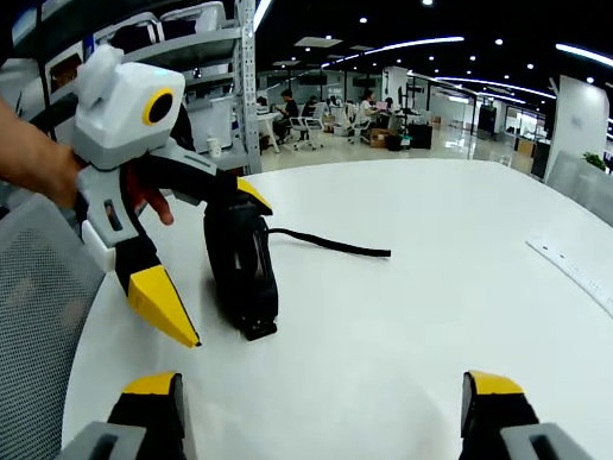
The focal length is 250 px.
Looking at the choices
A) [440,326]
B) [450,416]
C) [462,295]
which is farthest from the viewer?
[462,295]

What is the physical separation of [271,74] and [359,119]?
2645 millimetres

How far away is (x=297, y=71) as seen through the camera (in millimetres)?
5527

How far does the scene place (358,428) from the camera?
110 mm

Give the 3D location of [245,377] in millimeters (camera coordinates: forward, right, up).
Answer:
(146, -44, -98)

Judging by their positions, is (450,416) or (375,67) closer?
(450,416)

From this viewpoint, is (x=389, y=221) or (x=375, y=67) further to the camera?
(x=375, y=67)

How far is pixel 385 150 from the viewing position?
14.149ft

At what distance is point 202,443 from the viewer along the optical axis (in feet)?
0.33

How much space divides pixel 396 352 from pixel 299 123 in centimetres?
480.2

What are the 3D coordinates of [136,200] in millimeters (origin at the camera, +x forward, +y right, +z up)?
(180, -147, 30)

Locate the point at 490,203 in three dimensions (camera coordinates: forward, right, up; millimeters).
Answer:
(392, 352, 61)

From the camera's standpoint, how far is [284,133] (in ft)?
15.10

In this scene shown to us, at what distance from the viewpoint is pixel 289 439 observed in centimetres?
10.7

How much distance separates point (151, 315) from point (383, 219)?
30.1 centimetres

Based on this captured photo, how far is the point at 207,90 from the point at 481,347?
257.8 cm

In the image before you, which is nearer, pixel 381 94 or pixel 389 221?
pixel 389 221

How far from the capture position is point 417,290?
209mm

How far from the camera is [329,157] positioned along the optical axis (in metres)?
3.83

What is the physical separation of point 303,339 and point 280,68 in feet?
22.20

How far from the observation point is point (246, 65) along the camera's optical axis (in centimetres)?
79.3

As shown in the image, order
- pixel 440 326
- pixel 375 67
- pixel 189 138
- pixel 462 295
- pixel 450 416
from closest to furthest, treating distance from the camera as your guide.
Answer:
pixel 450 416 → pixel 440 326 → pixel 462 295 → pixel 189 138 → pixel 375 67

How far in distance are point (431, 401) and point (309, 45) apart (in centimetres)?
638.1
